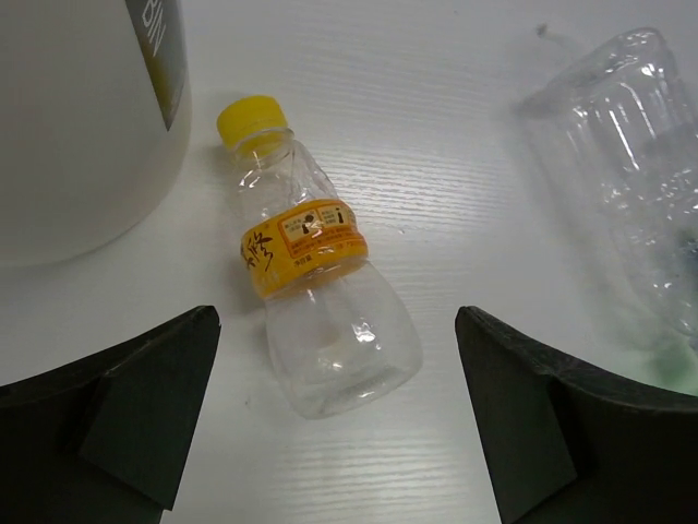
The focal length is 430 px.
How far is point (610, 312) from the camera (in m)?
0.275
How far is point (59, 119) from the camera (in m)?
0.093
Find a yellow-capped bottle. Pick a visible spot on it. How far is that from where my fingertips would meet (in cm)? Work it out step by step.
Where the fingertips would meet: pixel (335, 314), depth ≈ 14.9 cm
Yellow-capped bottle: pixel (345, 346), depth ≈ 21.7 cm
Forward = object depth - fingertip depth = 21.7 - 14.9 = 6.8 cm
Right of the fingertips ≈ 0.2 cm
Down from the fingertips ≈ 2.4 cm
Total distance = sqrt(forward^2 + right^2 + down^2) = sqrt(6.8^2 + 0.2^2 + 2.4^2) = 7.2 cm
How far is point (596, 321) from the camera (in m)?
0.271
